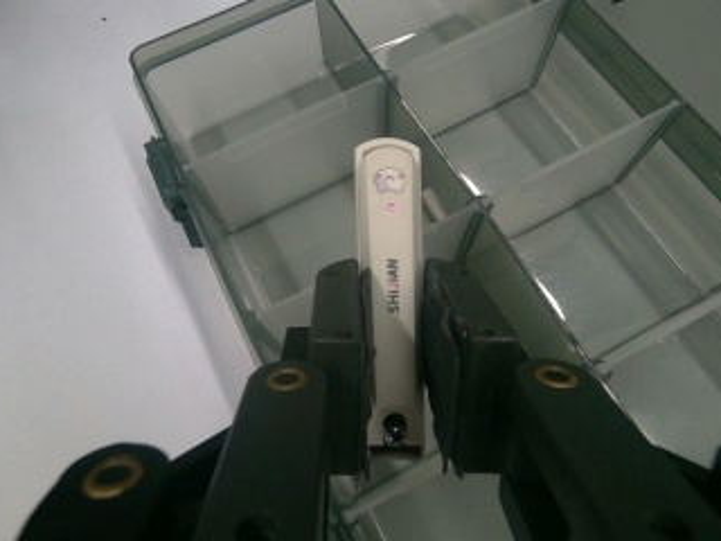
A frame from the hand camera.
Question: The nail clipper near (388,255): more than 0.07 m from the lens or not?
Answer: Yep

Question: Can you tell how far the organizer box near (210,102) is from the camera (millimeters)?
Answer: About 176 mm

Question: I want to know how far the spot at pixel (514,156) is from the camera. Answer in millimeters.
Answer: About 176 mm

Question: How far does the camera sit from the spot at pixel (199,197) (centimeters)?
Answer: About 14.2 cm

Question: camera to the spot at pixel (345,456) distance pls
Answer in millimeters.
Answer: About 69 mm

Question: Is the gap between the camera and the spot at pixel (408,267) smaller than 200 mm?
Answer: Yep

